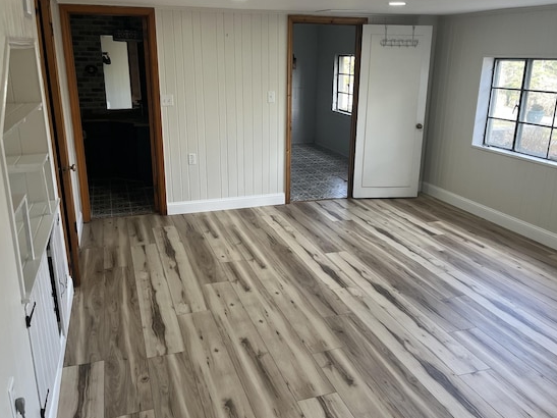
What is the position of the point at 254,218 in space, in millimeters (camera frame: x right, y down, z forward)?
(-269, 107, 5345)

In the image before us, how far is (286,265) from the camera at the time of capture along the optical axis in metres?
4.16

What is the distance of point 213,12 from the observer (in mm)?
4977

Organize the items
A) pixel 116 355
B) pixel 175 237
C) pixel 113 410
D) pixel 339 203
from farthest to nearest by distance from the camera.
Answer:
pixel 339 203, pixel 175 237, pixel 116 355, pixel 113 410

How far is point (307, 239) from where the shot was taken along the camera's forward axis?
15.6 feet

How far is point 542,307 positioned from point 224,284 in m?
2.37

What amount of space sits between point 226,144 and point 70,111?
5.32 feet

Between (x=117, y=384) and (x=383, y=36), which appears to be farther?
(x=383, y=36)

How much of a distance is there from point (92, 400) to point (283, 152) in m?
3.73

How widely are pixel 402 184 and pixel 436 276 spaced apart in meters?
2.30

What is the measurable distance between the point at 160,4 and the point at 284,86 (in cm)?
159

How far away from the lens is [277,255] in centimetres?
436

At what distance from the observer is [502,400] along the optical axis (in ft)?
8.34

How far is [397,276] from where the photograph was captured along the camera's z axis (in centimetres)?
395

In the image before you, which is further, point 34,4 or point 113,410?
point 34,4

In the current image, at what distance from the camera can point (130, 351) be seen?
9.67 ft

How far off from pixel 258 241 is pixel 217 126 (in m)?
1.47

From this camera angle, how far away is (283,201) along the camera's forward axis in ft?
19.2

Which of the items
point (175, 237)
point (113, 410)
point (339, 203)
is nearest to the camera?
point (113, 410)

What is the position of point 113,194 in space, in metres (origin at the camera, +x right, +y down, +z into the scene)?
(-2.10, -0.19, 6.20)

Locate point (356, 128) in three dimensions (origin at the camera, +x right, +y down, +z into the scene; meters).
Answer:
(0.95, -0.97, 5.83)

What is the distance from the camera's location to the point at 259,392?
2604 millimetres
